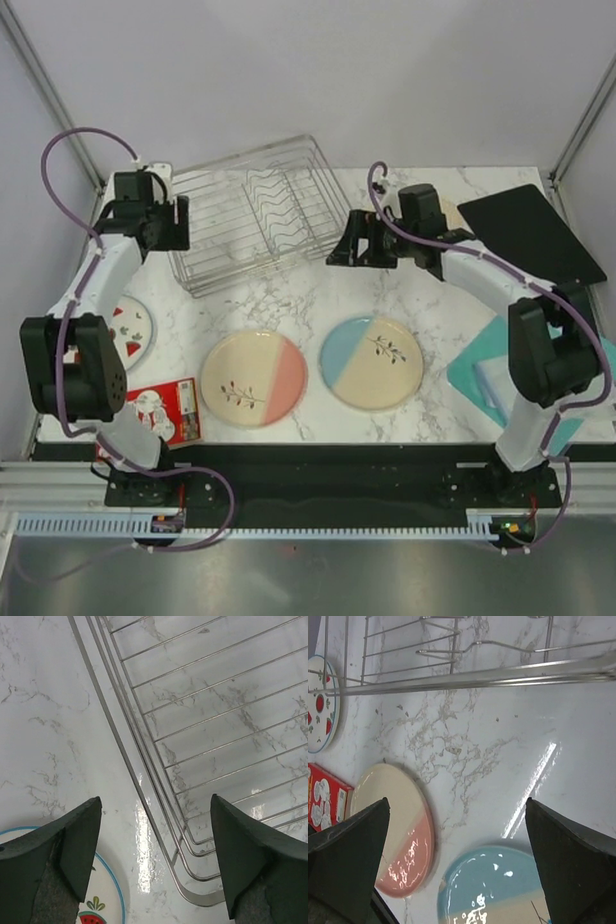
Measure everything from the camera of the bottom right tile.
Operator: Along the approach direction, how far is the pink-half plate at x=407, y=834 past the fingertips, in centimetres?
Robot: 8.9
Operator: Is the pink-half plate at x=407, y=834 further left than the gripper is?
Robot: Yes.
